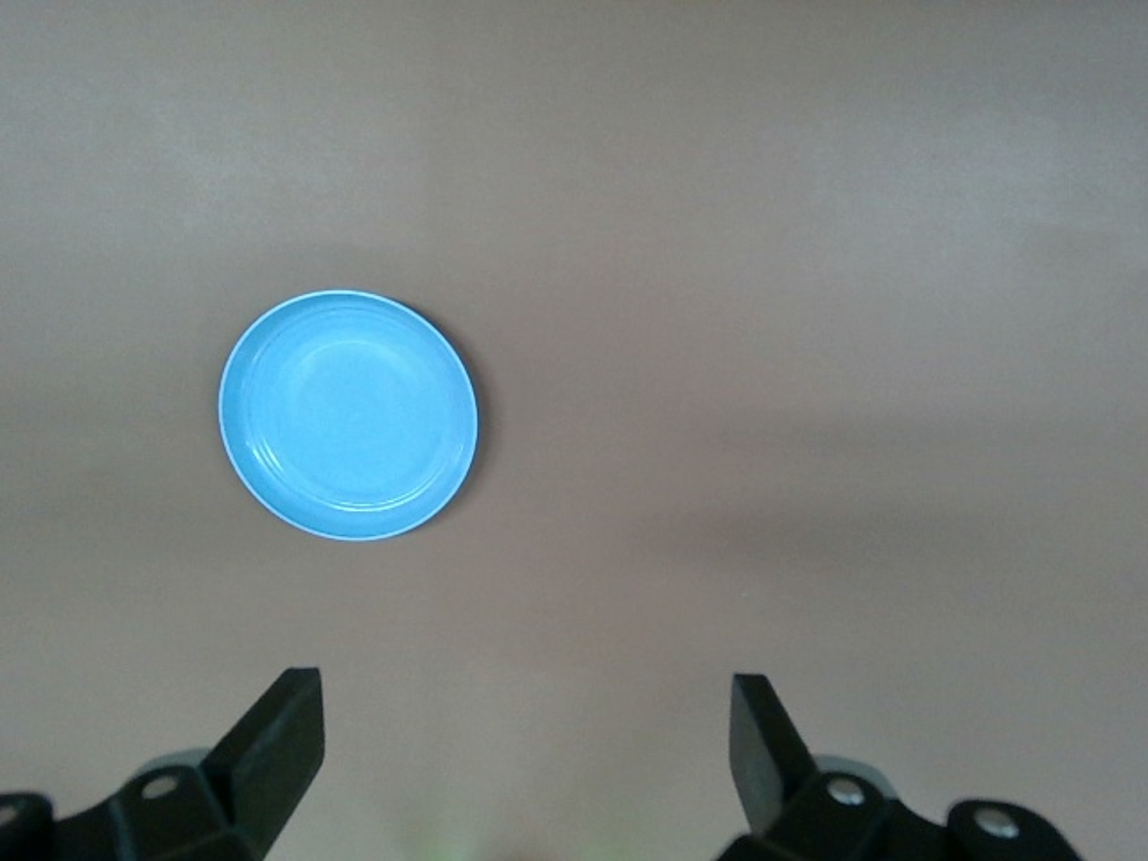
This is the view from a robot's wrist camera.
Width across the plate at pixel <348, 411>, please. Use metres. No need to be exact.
0.20 m
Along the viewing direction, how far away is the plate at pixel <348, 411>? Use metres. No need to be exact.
0.55 m
